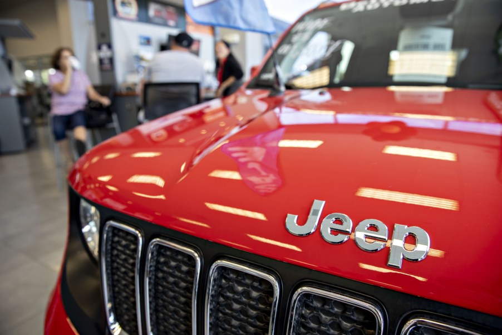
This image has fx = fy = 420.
What's the distance to the man in white shirt at (172,73) from the camera position?
A: 3.48 m
B: 5.94 m
A
What's the distance to the dark hair woman at (70,100) from the camera position?
A: 2.03 m
B: 4.00 m
B
What's the distance to the point at (422,262) from the camera position?
A: 1.45 m
B: 0.94 m
C: 2.23 m
B
What's the distance to the point at (477,49) from the camera position?
A: 1.73 m
B: 3.38 m
C: 12.99 m
D: 6.63 m
A
What's the distance to the point at (332,26) from the camera position?
A: 2.07 m
B: 1.17 m
A
What's the distance to the point at (353,258) from the camera position?
A: 1.84 m
B: 0.98 m
C: 3.48 m
D: 0.52 m
B
